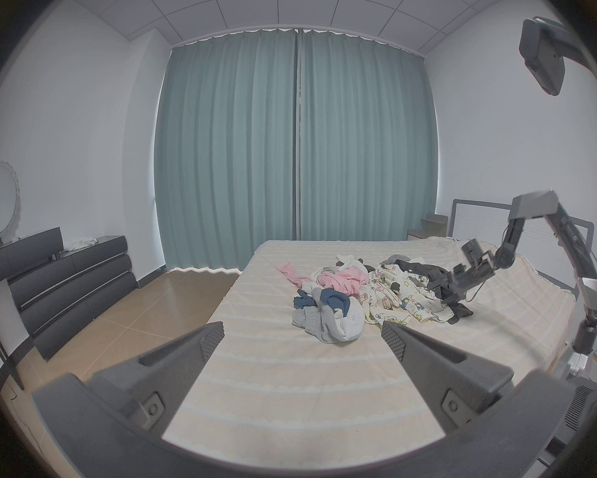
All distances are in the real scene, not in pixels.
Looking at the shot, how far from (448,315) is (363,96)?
203.7cm

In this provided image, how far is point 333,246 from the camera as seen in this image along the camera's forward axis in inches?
51.01

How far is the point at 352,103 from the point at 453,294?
1.869 m

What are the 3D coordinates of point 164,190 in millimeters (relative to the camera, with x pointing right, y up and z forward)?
(-1471, 529, 1528)

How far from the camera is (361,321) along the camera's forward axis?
0.442 m

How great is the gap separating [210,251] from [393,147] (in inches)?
90.76

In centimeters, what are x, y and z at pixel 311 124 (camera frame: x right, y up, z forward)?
(12.5, 111.9, 146.1)

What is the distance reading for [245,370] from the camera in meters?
0.315

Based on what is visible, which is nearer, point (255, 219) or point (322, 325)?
point (322, 325)

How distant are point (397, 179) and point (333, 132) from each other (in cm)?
84.4

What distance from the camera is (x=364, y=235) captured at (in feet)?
5.749

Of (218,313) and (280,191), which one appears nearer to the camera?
(218,313)

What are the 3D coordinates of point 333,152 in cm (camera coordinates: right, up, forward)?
(34.6, 85.1, 153.7)

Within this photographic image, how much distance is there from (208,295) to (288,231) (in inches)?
37.93

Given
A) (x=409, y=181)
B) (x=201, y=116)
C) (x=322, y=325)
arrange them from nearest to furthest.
(x=322, y=325)
(x=201, y=116)
(x=409, y=181)

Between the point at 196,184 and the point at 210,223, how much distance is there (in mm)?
440

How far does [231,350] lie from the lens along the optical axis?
371 mm

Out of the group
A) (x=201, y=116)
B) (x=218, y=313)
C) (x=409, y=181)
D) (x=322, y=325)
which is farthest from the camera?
(x=409, y=181)

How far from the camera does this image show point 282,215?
1661 millimetres

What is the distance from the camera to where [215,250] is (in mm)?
1742

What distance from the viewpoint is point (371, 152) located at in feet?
5.071

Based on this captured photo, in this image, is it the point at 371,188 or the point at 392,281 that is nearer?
the point at 392,281

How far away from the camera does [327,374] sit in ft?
1.011
